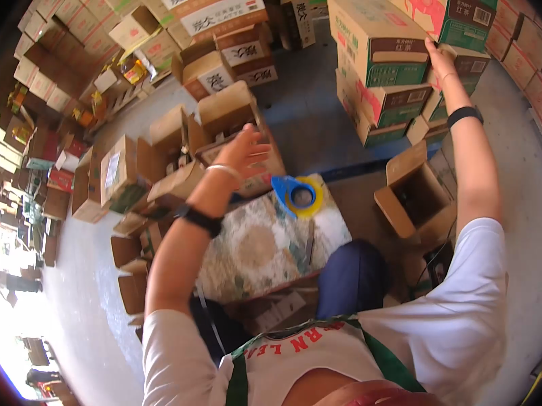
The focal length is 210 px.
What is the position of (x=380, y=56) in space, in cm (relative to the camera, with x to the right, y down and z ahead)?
(24.1, -32.7, 33.2)

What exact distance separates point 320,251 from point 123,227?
77.9 centimetres

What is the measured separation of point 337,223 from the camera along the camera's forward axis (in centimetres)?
63.8

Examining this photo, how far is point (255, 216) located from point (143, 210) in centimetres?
44.3

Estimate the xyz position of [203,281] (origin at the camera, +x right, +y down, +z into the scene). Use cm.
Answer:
(-24.7, 28.9, 70.2)

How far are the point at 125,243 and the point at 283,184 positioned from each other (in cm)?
73.1

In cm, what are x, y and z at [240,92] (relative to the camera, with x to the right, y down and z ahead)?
(-8.9, -32.1, 54.2)

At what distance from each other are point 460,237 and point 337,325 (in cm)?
22.1

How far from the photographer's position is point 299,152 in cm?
84.0

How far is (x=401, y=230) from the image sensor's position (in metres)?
0.480

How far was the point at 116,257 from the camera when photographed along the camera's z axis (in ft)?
2.185

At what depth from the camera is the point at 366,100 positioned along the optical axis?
1.860ft

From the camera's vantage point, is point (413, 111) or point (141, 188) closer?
point (413, 111)

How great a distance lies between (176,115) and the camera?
60.5 centimetres

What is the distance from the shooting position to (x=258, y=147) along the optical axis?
401mm

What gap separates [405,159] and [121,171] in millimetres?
914

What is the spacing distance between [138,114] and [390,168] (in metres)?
1.981

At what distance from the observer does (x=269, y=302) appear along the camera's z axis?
82.9cm

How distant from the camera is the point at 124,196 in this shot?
60.2 centimetres
